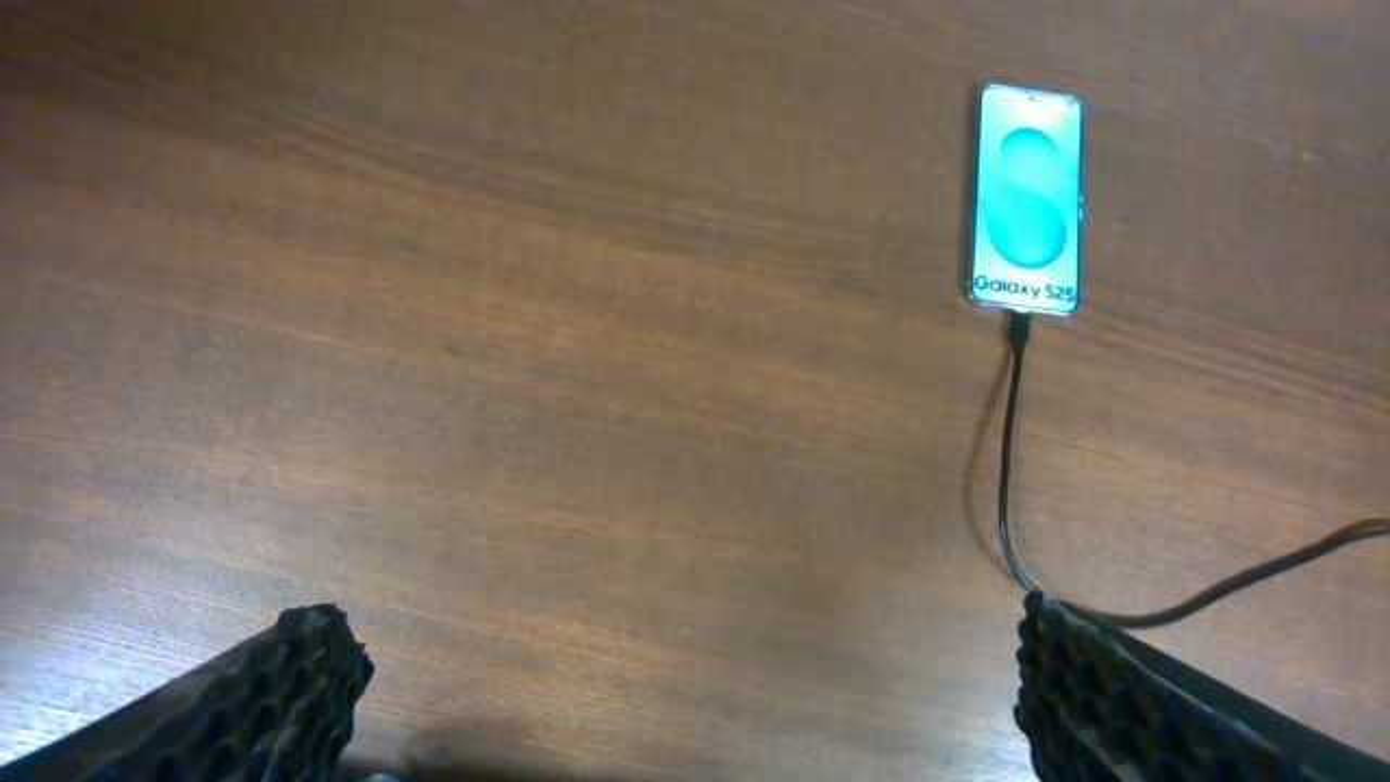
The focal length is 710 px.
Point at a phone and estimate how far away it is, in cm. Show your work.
Position in the image: (1026, 257)
Opposite edges: (976, 196), (1082, 203)
Span in the image = sqrt((1082 - 976)^2 + (203 - 196)^2) = 106 px
True span ≈ 7.0 cm
Depth = focal length * true span / span in the image = 710 * 7.0 / 106 = 46.9 cm
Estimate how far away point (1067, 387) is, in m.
0.43
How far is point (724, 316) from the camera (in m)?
0.42
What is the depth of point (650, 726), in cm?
38.1
